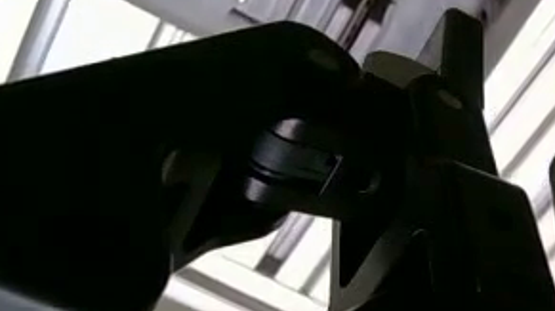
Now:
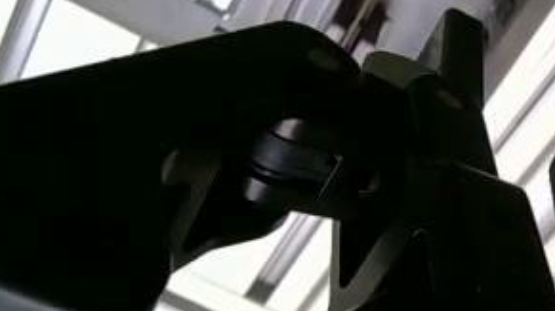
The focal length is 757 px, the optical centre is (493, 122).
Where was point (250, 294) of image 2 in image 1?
[260, 268]
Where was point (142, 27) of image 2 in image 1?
[161, 10]
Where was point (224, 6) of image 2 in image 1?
out of view
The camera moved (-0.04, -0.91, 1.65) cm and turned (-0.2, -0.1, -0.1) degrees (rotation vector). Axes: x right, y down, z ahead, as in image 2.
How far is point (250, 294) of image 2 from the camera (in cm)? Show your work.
Match in image 1: (260, 268)
Lens distortion: small
With the camera's turn undone = (260, 268) rotated by (0.2, 0.1, 0.1) degrees = (261, 265)
Parallax in y = 265 - 294 = -29 px
Pixels from centre = 265 - 122 = 143 px
Depth = (focal length * move down - pixels from centre * move ahead) / parallax = (757 * (-0.91) - 143 * 1.65) / (-29) = (-688.87 - 235.95) / (-29) = -924.82 / (-29) = 31.9 cm
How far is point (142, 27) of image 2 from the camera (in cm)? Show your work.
Match in image 1: (161, 10)
Lens distortion: small
With the camera's turn undone = (161, 10) rotated by (0.2, 0.1, 0.1) degrees = (163, 7)
Parallax in x = 163 - 142 = 21 px
Pixels from centre = 163 - 493 = -330 px
Depth = (focal length * move right - pixels from centre * move ahead) / parallax = (757 * (-0.04) - (-330) * 1.65) / 21 = (-30.28 - (-544.5)) / 21 = 514.22 / 21 = 24.5 cm
